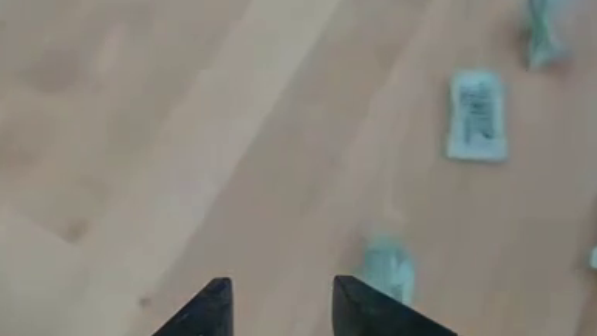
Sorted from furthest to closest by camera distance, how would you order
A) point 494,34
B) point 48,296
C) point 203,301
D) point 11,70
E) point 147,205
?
point 494,34, point 11,70, point 147,205, point 48,296, point 203,301

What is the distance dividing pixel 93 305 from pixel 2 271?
0.049 m

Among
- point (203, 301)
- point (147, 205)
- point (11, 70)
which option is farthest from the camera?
point (11, 70)

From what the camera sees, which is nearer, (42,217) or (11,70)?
(42,217)

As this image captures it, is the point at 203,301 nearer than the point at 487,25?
Yes

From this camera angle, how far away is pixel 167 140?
267 mm

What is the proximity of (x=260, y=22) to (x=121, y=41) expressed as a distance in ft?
0.277

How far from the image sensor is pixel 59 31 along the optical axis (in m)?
0.289

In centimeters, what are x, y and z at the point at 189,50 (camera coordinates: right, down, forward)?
(-6.5, -6.9, 29.5)

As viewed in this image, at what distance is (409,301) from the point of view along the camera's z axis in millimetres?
247

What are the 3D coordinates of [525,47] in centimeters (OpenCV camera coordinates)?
(13.5, -7.2, 32.7)

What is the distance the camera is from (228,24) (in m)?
0.307

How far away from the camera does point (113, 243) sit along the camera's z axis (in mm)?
238

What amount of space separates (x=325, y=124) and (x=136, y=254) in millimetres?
124

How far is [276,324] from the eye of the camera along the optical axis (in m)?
0.233

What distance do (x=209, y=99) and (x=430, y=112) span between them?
0.410 ft

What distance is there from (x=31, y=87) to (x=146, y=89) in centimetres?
6.5

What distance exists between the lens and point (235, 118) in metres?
0.279

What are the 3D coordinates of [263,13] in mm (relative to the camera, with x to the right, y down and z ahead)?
(-22, -94, 314)

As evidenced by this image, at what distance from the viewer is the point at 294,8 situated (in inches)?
12.53

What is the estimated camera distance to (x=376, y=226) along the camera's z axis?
0.860 ft

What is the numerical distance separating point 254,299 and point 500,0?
246 millimetres
